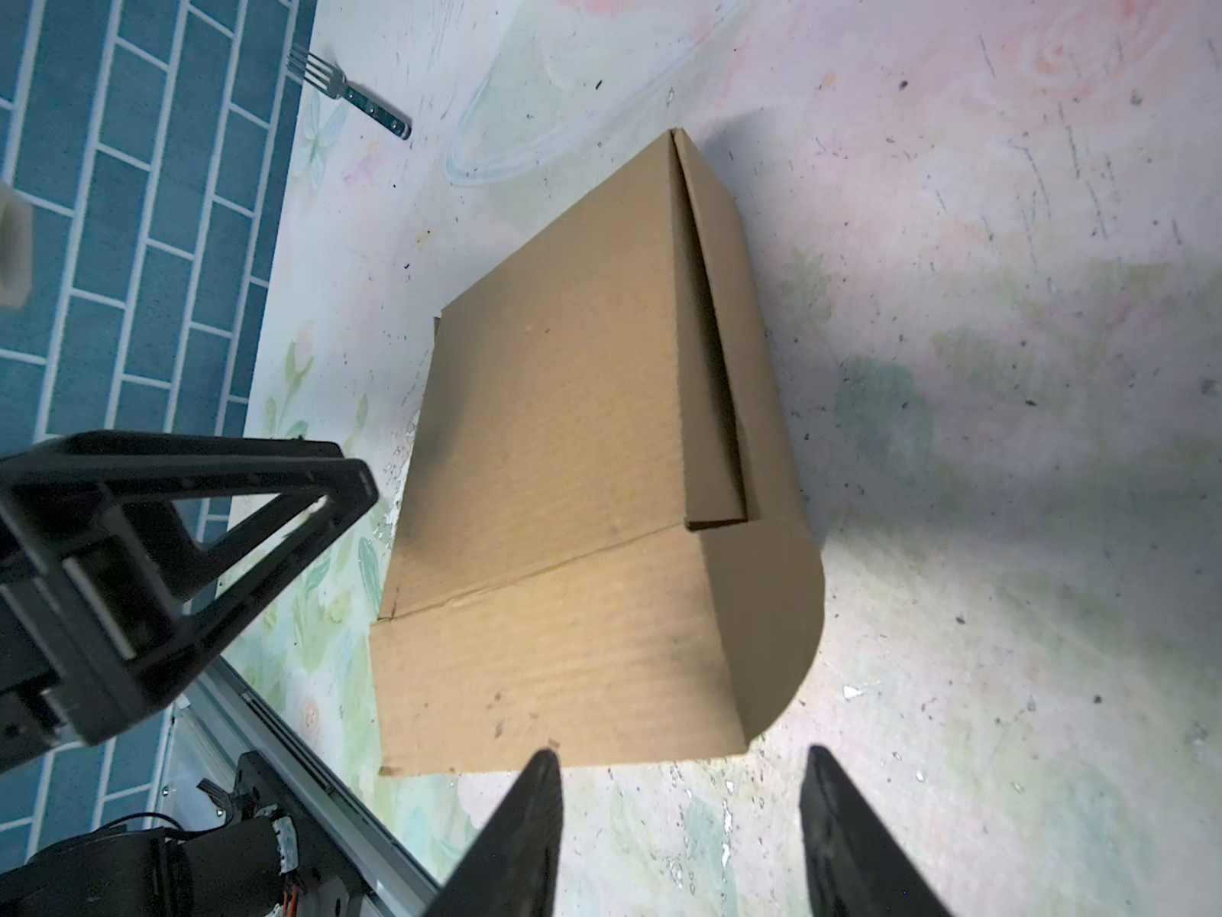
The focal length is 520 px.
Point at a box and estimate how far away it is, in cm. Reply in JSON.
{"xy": [601, 609], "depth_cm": 13.7}
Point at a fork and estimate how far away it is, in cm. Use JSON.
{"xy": [311, 68], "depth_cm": 53.0}
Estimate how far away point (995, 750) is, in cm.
16.5
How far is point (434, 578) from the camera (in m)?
0.18
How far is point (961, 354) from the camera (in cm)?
18.1
